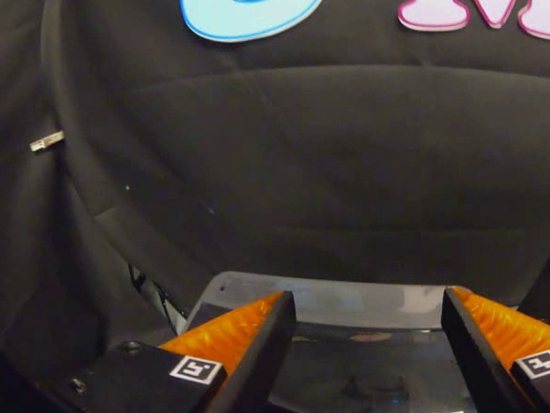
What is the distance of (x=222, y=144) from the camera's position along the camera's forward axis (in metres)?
0.608

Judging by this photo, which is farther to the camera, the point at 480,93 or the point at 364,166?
the point at 364,166

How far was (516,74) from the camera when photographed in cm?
33.2

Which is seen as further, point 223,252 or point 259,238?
point 223,252

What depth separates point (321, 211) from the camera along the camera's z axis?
626mm

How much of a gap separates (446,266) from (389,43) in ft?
1.862

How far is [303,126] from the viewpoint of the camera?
1.730ft

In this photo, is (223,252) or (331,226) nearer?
(331,226)

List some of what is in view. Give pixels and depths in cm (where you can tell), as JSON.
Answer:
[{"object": "washing machine", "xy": [324, 303]}, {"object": "black cloth wall", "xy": [361, 150], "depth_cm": 51.6}, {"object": "small clip", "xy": [46, 141]}]

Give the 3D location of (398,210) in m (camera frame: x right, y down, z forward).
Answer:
(0.240, 0.013, 0.566)

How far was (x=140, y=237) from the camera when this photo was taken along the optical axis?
0.927 m

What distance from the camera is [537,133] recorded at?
0.372 meters

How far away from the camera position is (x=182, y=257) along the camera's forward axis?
2.971ft

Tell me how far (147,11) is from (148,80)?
17.8cm

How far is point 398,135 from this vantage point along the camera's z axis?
476 mm

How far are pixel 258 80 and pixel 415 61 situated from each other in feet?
0.902

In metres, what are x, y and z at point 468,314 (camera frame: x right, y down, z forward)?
(0.080, 0.059, 0.107)

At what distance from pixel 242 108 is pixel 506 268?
0.731 meters
